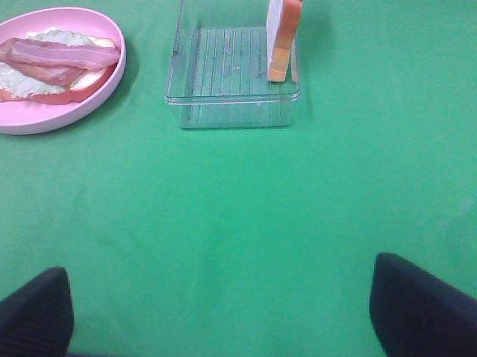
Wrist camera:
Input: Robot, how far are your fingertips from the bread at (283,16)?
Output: I estimate 0.335 m.
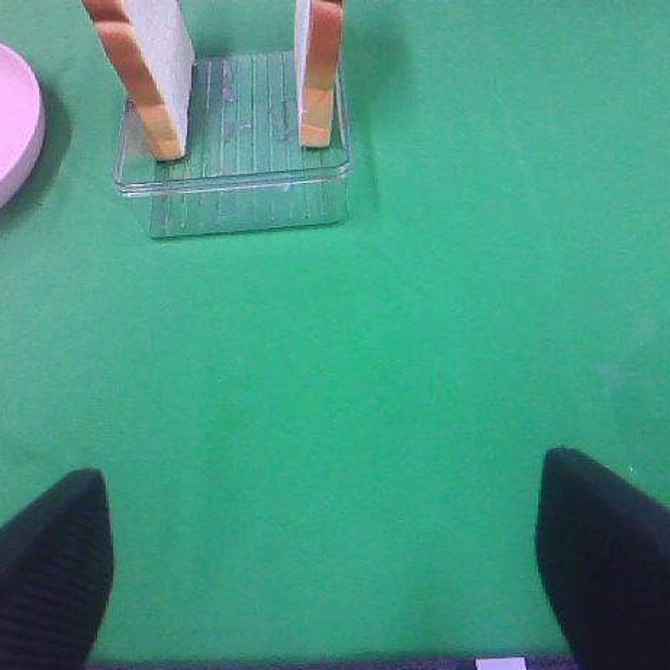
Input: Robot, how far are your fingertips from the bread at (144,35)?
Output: I estimate 0.327 m.
